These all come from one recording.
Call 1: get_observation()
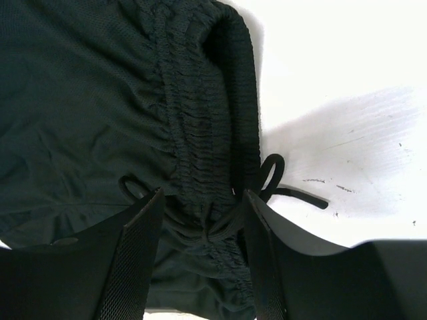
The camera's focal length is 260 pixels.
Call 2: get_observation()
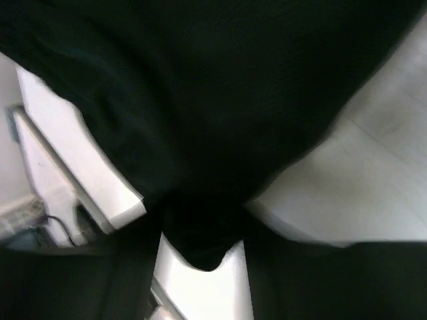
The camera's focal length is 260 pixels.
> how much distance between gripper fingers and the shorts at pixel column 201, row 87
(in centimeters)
6.0 cm
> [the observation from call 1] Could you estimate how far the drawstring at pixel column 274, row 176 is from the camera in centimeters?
19.7 cm
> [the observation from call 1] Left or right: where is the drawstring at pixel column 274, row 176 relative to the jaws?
Right
